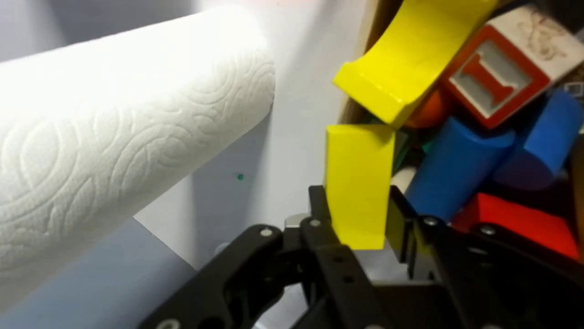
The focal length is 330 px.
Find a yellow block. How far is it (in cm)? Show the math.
Pixel: (358, 183)
Edges: (358, 249), (361, 125)
Size in pixels = sqrt((361 - 358)**2 + (249 - 125)**2) = 124 px
Actual size ~ 6.4 cm
Depth = focal length * actual size / size in pixels = 330 * 6.4 / 124 = 17.0 cm
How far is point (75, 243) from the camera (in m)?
0.138
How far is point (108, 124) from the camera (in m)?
0.141
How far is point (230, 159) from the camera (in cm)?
31.6
